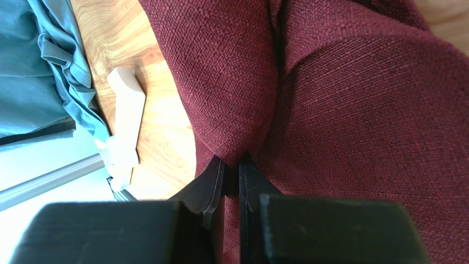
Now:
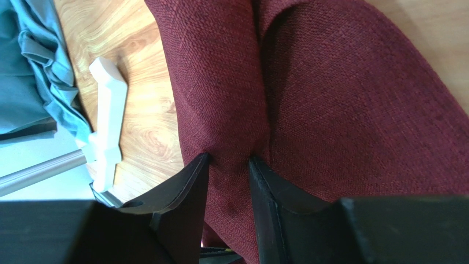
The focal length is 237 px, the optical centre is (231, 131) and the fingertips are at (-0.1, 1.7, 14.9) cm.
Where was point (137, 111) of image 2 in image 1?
[154, 121]
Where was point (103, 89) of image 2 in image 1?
[121, 99]
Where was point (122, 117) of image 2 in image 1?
[139, 124]
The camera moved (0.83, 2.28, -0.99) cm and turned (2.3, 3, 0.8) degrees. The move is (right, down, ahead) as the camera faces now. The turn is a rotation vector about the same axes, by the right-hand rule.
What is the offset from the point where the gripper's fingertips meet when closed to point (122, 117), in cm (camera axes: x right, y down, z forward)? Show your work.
Match in image 1: (139, 124)
Lens distortion: small
Without the rotation = (139, 124) rotated by (-2.3, -3, -0.8) degrees = (124, 135)
Disparity in y = 135 − 117 = 18 px
Pixels from centre = 135 − 131 = 4 px
Depth = (focal length × move down − pixels from centre × move ahead) / disparity = (237 × 2.28 − 4 × (-0.99)) / 18 = (540.36 − (-3.96)) / 18 = 544.32 / 18 = 30.2 cm
Right of the camera = (x − centre x) × depth / focal length = (122 − 231) × 30.2 / 237 = -13.9 cm
Down from the camera = (y − centre y) × depth / focal length = (117 − 131) × 30.2 / 237 = -1.8 cm
Offset = (right, down, depth) − fingertips = (-13.9, -1.8, 30.2) − (-0.1, 1.7, 14.9) = (-13.8, -3.5, 15.3) cm
Would closing now pinch that exact spot? no
